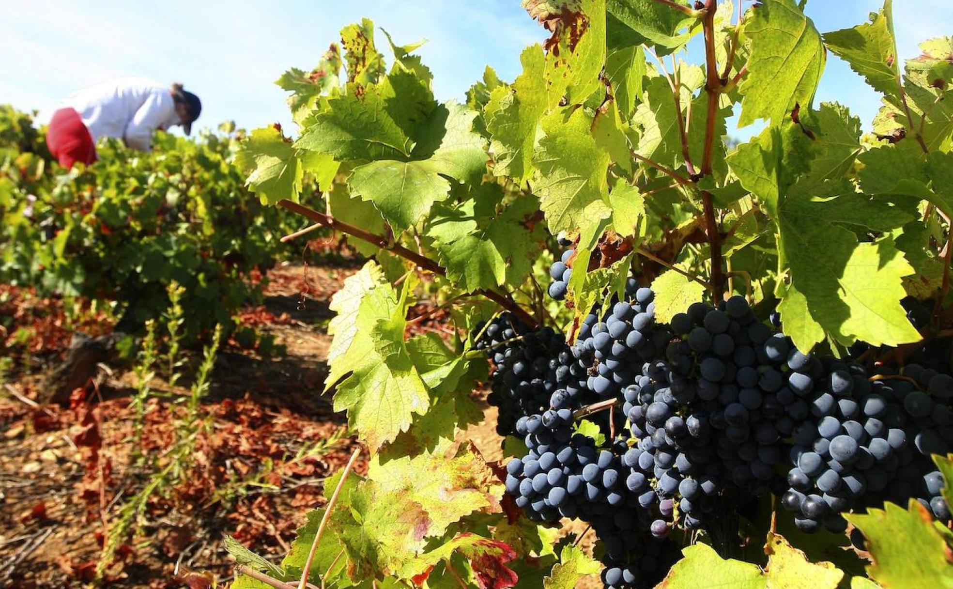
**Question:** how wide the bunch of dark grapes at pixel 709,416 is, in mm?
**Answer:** 98 mm

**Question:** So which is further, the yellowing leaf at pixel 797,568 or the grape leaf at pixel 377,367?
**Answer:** The grape leaf

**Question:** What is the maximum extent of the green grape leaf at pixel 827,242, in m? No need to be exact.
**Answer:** 0.14 m

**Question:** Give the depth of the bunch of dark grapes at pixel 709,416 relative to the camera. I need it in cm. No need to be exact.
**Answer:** 53 cm

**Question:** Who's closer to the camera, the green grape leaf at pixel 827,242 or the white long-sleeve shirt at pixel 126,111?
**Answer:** The green grape leaf

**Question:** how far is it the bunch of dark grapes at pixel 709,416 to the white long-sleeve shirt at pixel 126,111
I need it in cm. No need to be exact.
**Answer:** 429 cm

